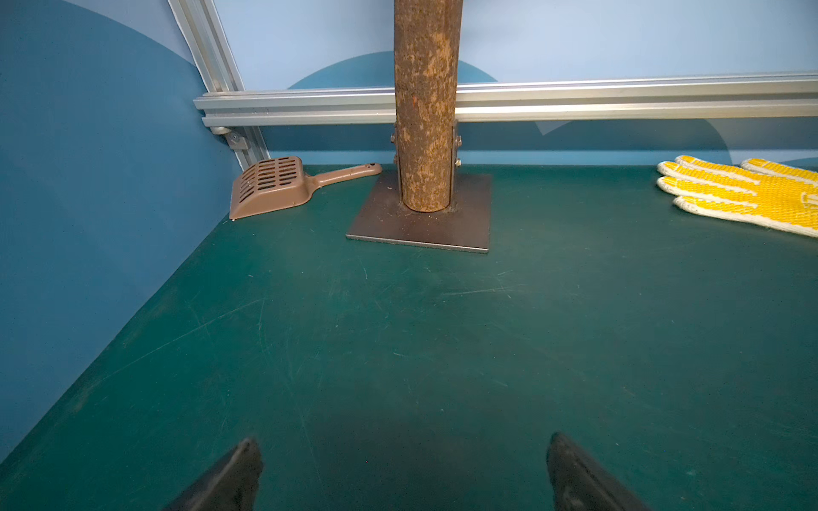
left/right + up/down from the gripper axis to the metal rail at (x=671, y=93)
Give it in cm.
Right 27.9 cm; up 10.3 cm.
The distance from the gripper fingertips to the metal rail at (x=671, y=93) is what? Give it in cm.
Approx. 40.8 cm.
